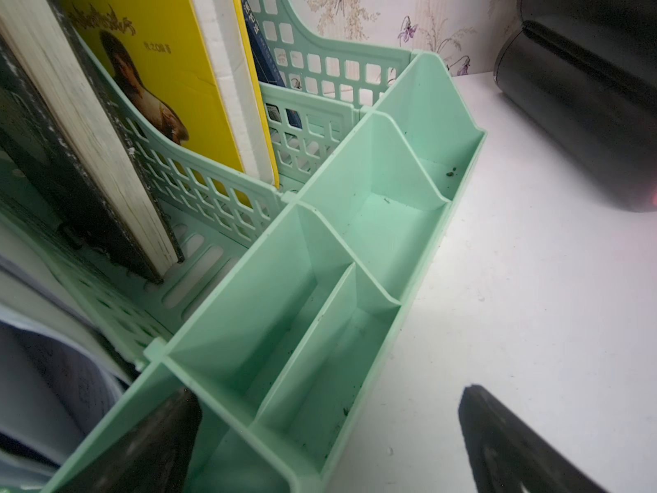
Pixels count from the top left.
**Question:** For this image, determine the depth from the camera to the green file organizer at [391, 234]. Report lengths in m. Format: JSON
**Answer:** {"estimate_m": 0.194}

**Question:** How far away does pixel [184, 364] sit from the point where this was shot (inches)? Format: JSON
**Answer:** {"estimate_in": 4.2}

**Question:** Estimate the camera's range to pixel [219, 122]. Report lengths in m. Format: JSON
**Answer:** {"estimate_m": 0.187}

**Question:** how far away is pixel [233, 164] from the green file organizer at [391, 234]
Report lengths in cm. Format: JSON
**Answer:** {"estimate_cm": 12.7}

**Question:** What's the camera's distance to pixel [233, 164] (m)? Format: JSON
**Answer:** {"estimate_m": 0.209}

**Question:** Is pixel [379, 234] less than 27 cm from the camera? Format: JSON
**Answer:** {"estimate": true}

